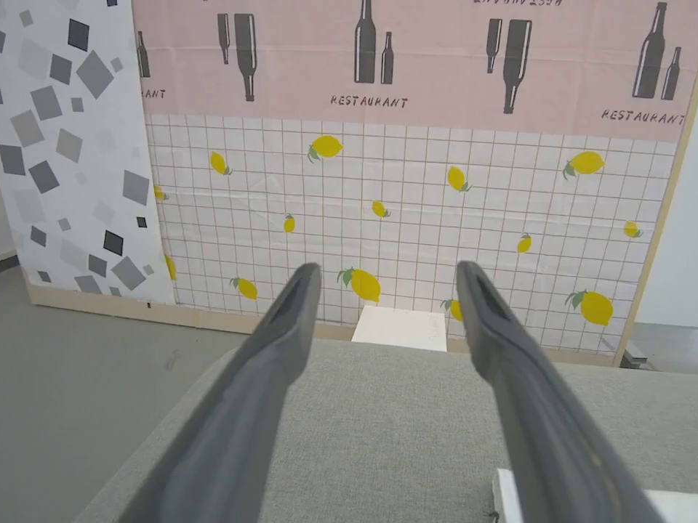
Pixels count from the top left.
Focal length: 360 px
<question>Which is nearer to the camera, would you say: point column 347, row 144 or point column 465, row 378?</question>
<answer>point column 465, row 378</answer>
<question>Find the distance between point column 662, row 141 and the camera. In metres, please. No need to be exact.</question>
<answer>0.70 m</answer>
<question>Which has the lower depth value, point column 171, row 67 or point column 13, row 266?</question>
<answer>point column 171, row 67</answer>
